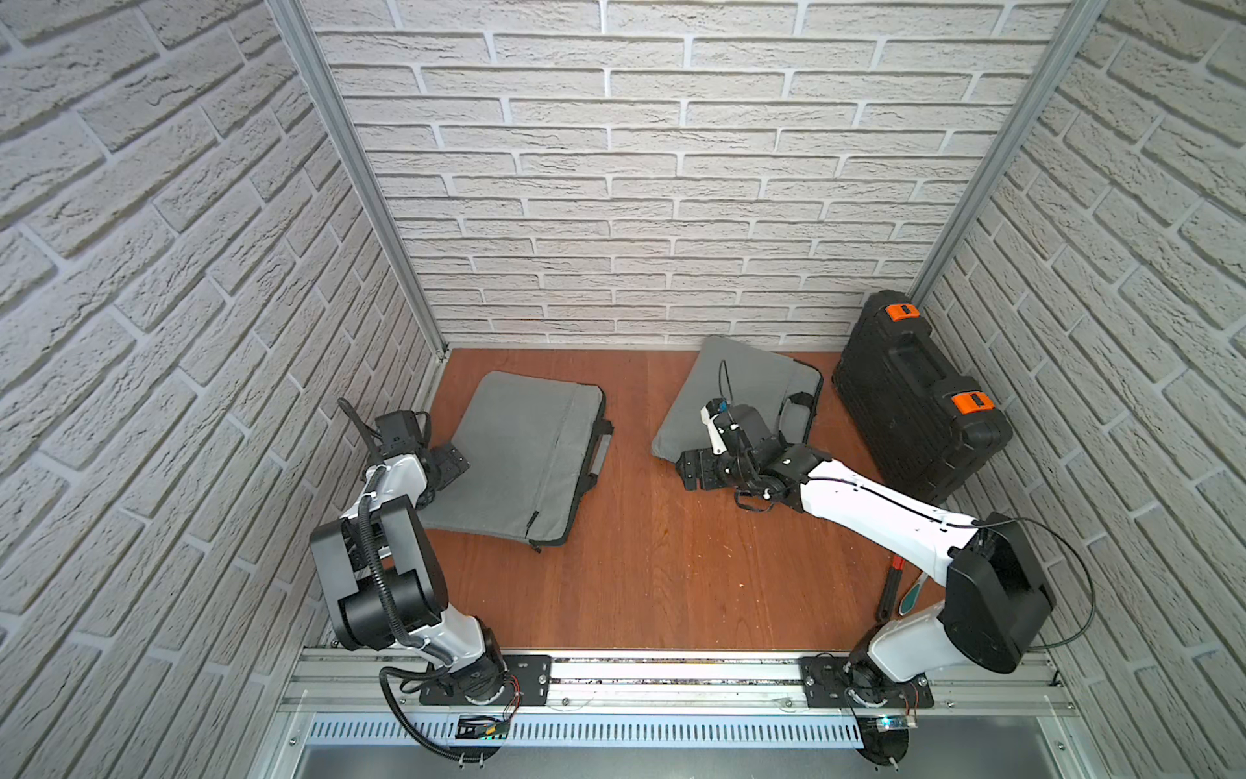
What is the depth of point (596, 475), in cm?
98.6
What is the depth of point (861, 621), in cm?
82.2
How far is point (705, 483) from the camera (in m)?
0.76
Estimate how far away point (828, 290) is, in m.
1.14
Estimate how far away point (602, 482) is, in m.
0.99
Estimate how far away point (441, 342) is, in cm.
124.0
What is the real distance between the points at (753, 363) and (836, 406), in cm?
22.1
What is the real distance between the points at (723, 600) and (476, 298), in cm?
87.9
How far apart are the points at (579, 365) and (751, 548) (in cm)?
60.3
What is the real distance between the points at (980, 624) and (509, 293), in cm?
105.8
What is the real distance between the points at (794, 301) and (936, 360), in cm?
40.3
